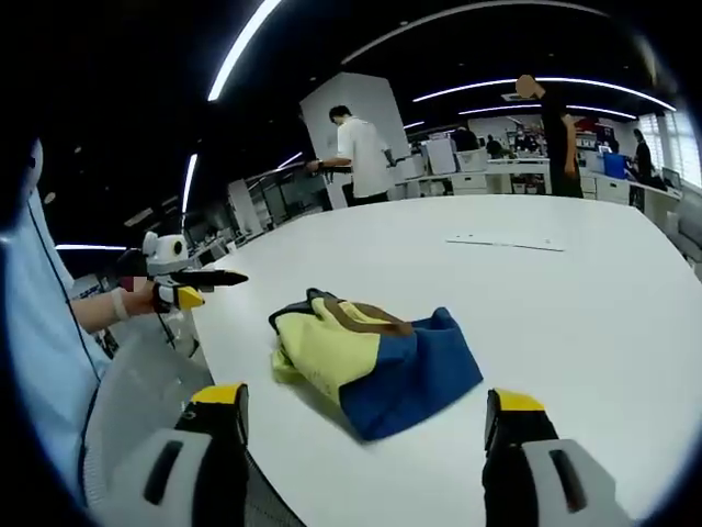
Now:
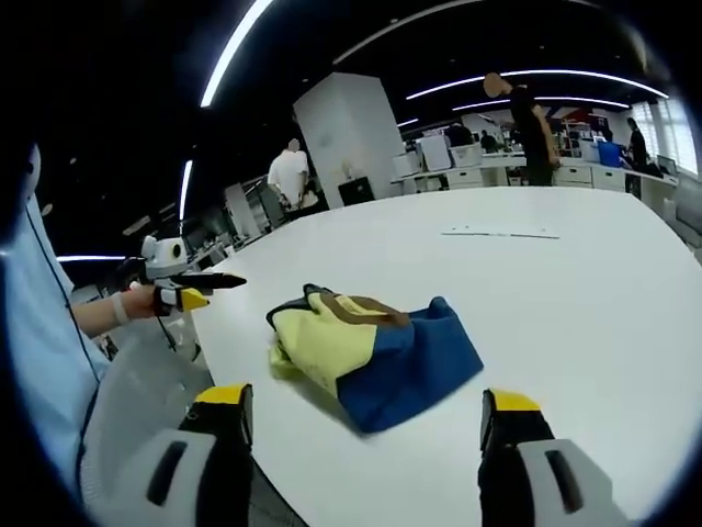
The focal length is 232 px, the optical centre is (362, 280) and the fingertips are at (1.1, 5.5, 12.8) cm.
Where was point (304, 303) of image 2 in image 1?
[307, 307]
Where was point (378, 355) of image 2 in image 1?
[382, 364]
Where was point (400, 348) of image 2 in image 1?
[403, 358]
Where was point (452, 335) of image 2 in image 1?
[454, 346]
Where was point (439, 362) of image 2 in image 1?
[441, 373]
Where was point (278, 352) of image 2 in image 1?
[280, 357]
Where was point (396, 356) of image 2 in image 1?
[399, 365]
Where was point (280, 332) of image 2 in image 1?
[283, 336]
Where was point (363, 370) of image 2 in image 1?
[366, 379]
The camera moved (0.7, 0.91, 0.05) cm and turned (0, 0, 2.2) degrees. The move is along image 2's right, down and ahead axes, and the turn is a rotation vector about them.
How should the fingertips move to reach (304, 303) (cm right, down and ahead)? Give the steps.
Same point in image 1: (307, 307)
Lens distortion: small
With the camera's turn undone = (307, 307) rotated by (0, 0, -2.2) degrees = (308, 309)
Shift in y = 309 - 303 = 6 px, too small to triangulate
Estimated depth: about 35.1 cm
Right of the camera: about -9.0 cm
Down from the camera: about 3.6 cm
Offset = (right, down, depth) - fingertips = (-9.0, 3.6, 35.1) - (1.1, 5.5, 12.8) = (-10.1, -1.9, 22.3) cm
Between the fingers? no
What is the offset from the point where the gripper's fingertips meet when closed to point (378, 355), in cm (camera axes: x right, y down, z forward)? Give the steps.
Same point in image 1: (382, 364)
Lens distortion: small
With the camera's turn undone = (382, 364) rotated by (0, 0, -2.2) degrees = (385, 363)
Shift in y = 363 - 355 = 8 px, too small to triangulate
Estimated depth: about 21.4 cm
Right of the camera: about 1.6 cm
Down from the camera: about 7.2 cm
Offset = (right, down, depth) - fingertips = (1.6, 7.2, 21.4) - (1.1, 5.5, 12.8) = (0.5, 1.7, 8.6) cm
Between the fingers? no
